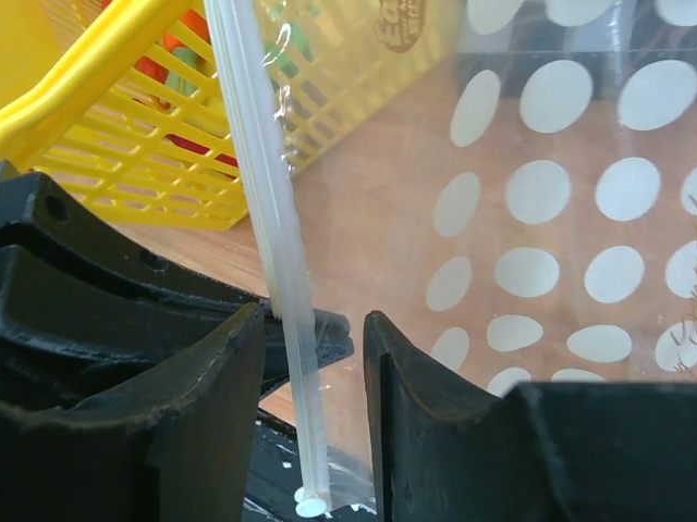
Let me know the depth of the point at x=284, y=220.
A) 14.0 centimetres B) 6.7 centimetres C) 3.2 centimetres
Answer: A) 14.0 centimetres
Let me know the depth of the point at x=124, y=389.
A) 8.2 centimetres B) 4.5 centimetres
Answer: A) 8.2 centimetres
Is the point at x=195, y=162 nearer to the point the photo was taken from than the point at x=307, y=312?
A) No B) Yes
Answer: A) No
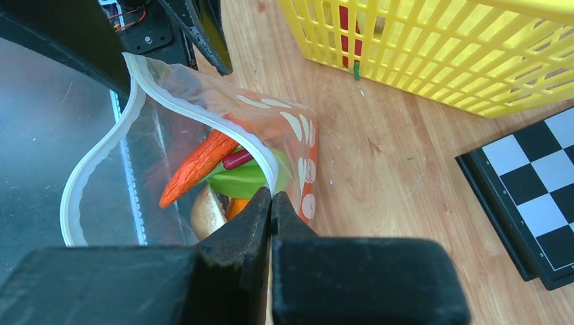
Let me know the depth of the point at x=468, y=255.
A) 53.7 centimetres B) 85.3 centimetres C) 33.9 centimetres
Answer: C) 33.9 centimetres
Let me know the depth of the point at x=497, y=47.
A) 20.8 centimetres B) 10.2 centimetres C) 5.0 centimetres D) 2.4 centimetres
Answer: A) 20.8 centimetres
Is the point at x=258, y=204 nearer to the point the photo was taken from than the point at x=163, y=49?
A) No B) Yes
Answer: B) Yes
